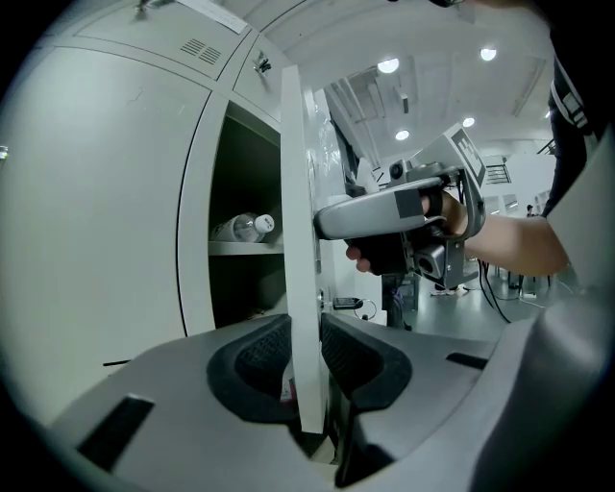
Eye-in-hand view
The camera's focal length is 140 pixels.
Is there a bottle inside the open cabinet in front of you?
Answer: Yes, a clear bottle with a white cap is lying inside the cabinet.
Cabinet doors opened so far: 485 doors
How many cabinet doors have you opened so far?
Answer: I have opened 485 doors so far.
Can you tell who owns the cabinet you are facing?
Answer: No, I can't tell who owns the cabinet from this photo.
Which would the camera see as farther away: the spot at x=245, y=249 or the surface at x=392, y=121?
Answer: the surface at x=392, y=121
depth from camera for the surface at x=371, y=160
[cm]
Answer: 599.6 cm
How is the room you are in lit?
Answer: By bright round ceiling lights.
